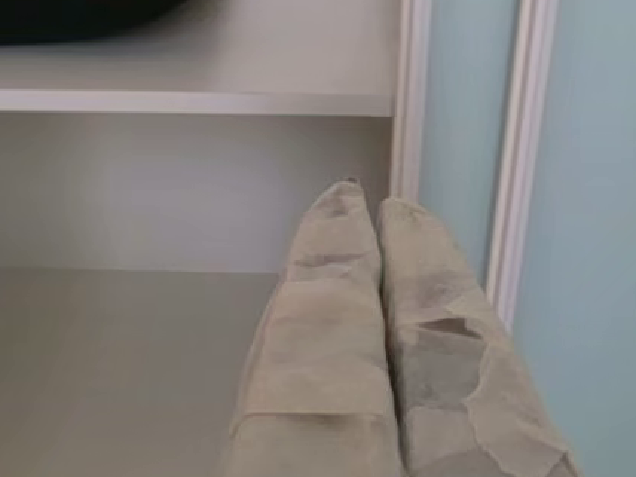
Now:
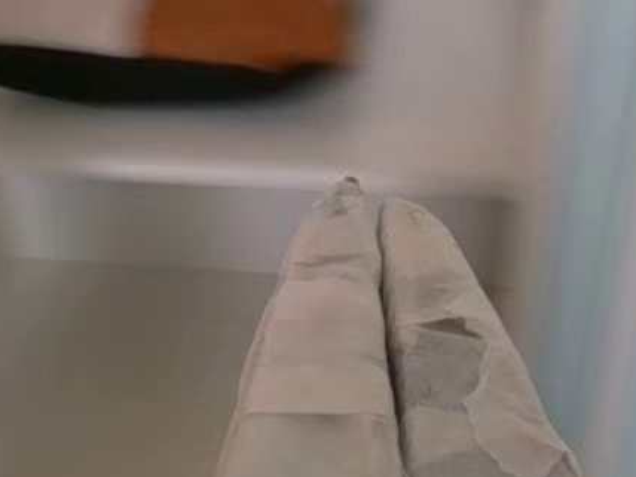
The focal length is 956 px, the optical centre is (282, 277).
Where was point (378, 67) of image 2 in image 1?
[238, 11]
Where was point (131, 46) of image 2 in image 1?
out of view
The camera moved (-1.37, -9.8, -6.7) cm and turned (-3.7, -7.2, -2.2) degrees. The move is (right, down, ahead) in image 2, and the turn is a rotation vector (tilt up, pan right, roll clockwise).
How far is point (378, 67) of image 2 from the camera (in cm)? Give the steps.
In image 1: (238, 11)
Lens distortion: small
Corrected for the turn = (238, 11) rotated by (3.7, 7.2, 2.2) degrees = (370, -57)
Shift in y = -57 - 67 = -124 px
Pixels from centre = -57 - 277 = -334 px
Depth = (focal length × move down - pixels from centre × move ahead) / shift = (956 × (-9.8) - (-334) × (-6.7)) / (-124) = (-9368.8 - 2237.8) / (-124) = -11606.6 / (-124) = 93.6 cm
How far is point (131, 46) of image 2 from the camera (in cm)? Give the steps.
In image 1: out of view, so can't triangulate
Depth ≈ 78.2 cm
